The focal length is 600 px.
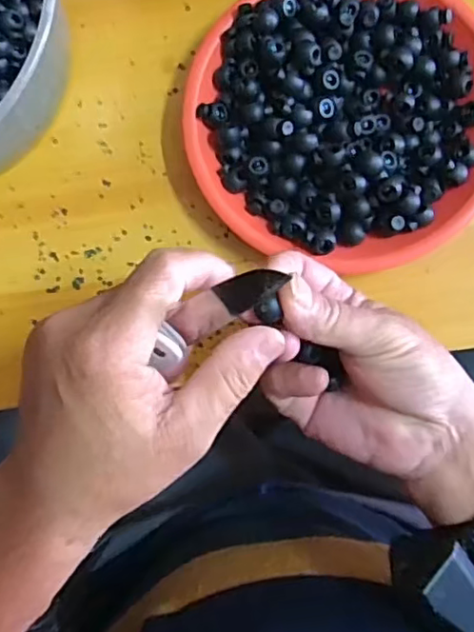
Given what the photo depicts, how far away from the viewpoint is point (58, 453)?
252mm

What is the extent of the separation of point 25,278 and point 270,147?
7.35 inches

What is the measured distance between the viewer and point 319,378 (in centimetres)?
29.9

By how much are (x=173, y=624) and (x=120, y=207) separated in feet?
0.805

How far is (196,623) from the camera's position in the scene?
0.322 metres

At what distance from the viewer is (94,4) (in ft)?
1.296

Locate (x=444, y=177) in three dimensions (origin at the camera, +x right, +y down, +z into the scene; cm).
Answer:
(12.5, -8.6, 36.2)

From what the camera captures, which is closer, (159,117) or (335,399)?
(335,399)

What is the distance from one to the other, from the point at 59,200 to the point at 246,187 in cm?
13.0

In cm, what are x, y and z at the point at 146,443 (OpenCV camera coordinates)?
(-3.8, 5.0, 25.3)

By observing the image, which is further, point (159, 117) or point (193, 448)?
point (159, 117)

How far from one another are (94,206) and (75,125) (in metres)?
0.059

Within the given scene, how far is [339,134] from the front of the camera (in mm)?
362

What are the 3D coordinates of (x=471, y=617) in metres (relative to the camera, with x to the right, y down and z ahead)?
(0.105, 0.133, 0.294)

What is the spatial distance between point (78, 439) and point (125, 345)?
0.043 metres

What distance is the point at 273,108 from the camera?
0.360 metres

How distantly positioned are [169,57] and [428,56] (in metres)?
0.170

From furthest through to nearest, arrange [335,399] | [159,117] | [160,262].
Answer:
1. [159,117]
2. [335,399]
3. [160,262]

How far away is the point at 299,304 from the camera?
0.278 m

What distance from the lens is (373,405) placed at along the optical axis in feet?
1.012

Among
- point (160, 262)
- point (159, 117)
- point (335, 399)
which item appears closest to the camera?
point (160, 262)

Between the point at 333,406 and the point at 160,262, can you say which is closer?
the point at 160,262

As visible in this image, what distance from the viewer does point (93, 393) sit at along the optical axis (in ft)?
0.791
